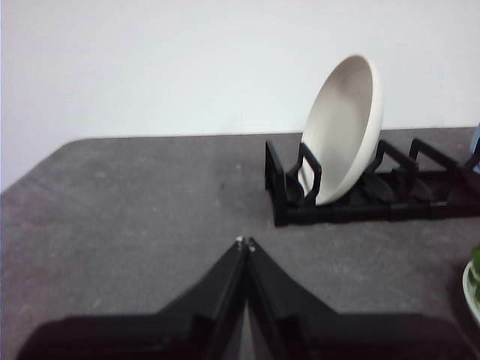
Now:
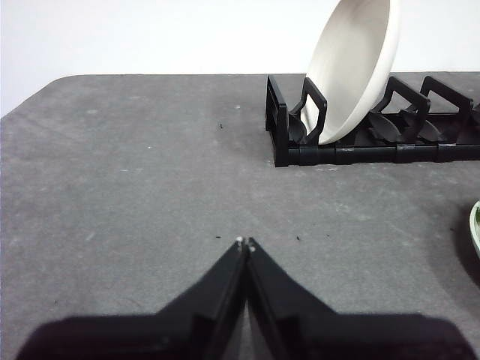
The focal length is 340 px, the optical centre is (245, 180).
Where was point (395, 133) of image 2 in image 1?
[388, 193]
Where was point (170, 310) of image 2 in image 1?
on the gripper
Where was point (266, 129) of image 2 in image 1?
[266, 189]
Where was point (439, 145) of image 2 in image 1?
[430, 204]
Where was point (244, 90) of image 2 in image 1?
[245, 150]
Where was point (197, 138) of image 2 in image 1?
[200, 199]
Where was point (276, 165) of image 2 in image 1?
[276, 225]
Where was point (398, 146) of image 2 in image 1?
[392, 205]
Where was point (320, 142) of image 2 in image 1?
[317, 203]
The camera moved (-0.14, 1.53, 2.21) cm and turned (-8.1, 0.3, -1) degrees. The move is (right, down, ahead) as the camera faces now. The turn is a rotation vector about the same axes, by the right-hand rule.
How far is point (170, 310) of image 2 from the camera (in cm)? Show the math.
Match in image 1: it moves with the camera, so can't triangulate
Estimated depth ~ 8.0 cm
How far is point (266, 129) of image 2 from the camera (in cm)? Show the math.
Match in image 1: (266, 189)
Lens distortion: small
Corrected for the turn = (266, 189) rotated by (8.1, -0.3, 1) degrees = (265, 141)
Disparity in y = 141 - 129 = 12 px
Pixels from centre = 141 - 180 = -39 px
Depth = (focal length * move down - pixels from centre * move ahead) / disparity = (340 * 1.53 - (-39) * 2.21) / 12 = (520.2 - (-86.19)) / 12 = 606.39 / 12 = 50.5 cm
